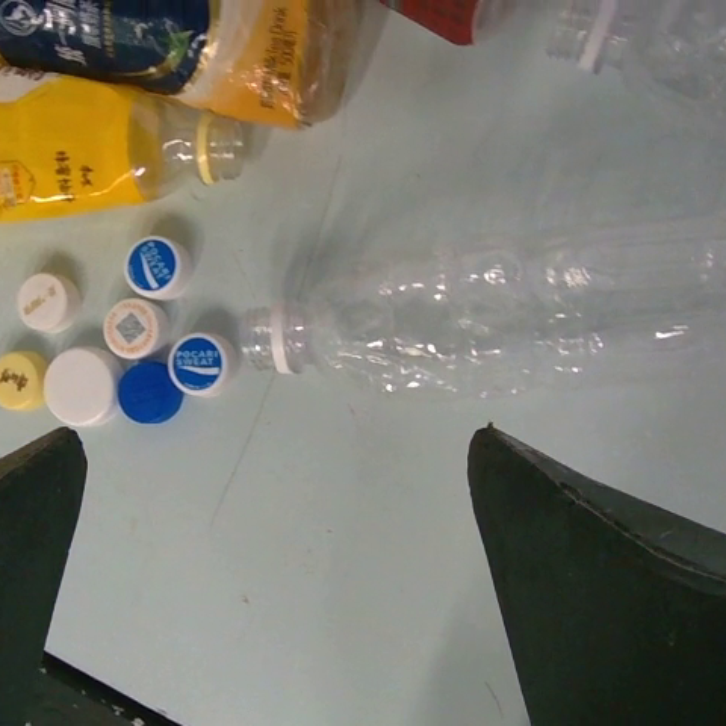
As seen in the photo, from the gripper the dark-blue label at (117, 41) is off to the left.
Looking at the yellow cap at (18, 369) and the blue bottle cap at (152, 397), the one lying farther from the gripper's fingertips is the yellow cap.
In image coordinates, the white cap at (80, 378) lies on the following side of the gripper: left.
